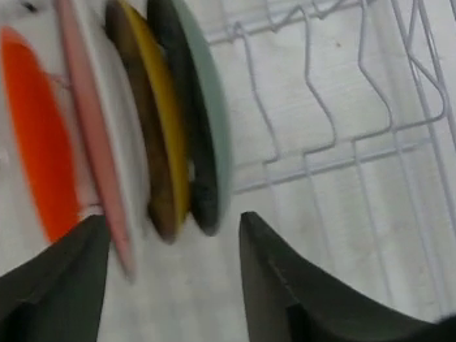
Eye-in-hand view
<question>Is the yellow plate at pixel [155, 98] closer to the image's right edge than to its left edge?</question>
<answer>No</answer>
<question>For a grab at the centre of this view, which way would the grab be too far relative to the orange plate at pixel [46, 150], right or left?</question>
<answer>Right</answer>
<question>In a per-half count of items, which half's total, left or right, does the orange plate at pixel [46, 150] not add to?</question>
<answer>Right</answer>
